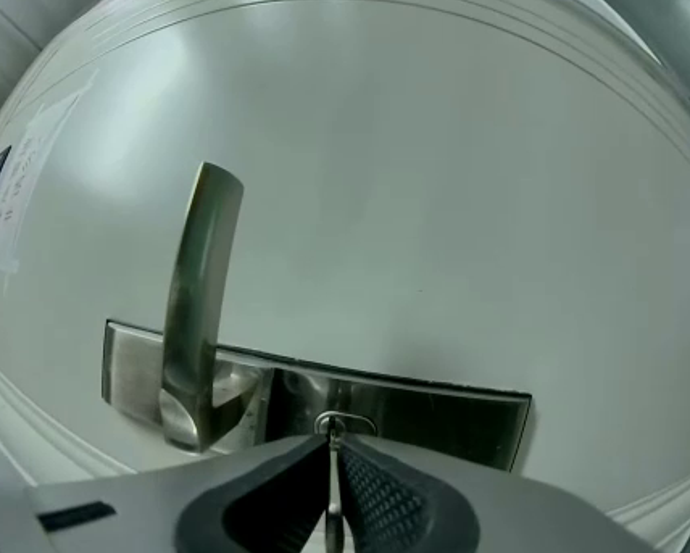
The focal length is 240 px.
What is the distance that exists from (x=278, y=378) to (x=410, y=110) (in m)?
0.22

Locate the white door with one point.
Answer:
[468,189]

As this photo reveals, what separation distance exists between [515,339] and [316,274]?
0.14m

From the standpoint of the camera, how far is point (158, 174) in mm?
170

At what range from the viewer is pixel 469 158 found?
0.565 feet

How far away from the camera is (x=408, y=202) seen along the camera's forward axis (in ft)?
0.54

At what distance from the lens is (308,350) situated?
143mm

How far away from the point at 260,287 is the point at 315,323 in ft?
0.14

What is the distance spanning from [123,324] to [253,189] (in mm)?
144

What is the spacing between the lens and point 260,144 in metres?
0.17

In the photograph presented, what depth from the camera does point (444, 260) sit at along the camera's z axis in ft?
0.51

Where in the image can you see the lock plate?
(444, 418)

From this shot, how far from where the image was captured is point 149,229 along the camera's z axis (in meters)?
0.16

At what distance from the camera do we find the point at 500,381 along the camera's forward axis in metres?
0.14

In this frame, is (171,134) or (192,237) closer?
(192,237)

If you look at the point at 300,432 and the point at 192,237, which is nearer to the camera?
the point at 192,237

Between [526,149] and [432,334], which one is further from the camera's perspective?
[526,149]

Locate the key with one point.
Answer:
(334,515)

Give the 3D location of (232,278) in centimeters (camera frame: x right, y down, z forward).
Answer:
(-7.4, 0.0, 15.3)

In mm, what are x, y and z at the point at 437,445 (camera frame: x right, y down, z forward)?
(58, 102, 121)
